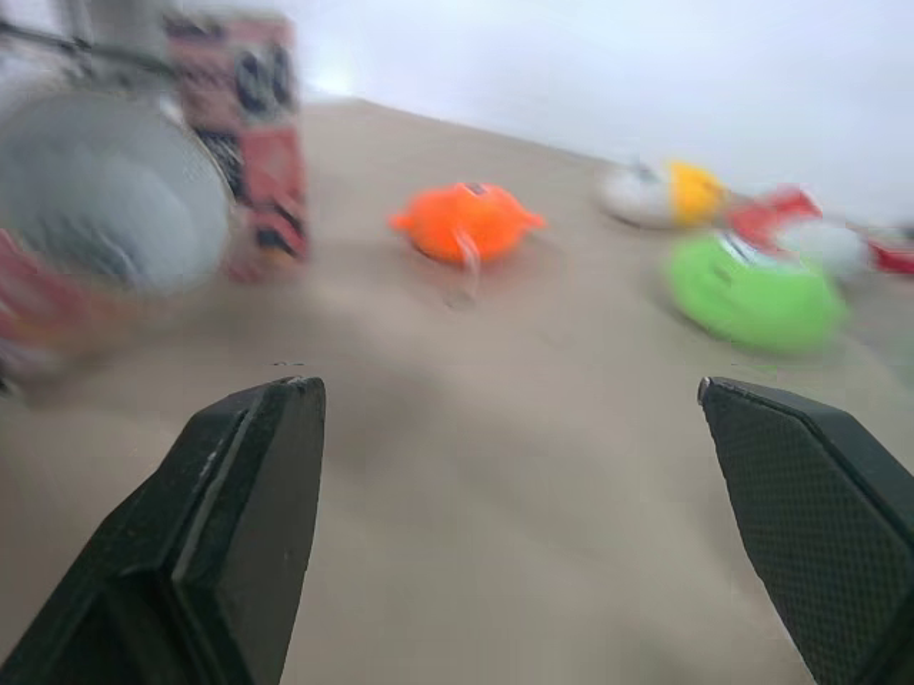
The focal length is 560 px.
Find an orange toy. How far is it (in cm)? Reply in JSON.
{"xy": [461, 217], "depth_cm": 38.4}
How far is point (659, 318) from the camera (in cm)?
35.0
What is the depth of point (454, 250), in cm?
38.8
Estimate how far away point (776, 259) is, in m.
0.323
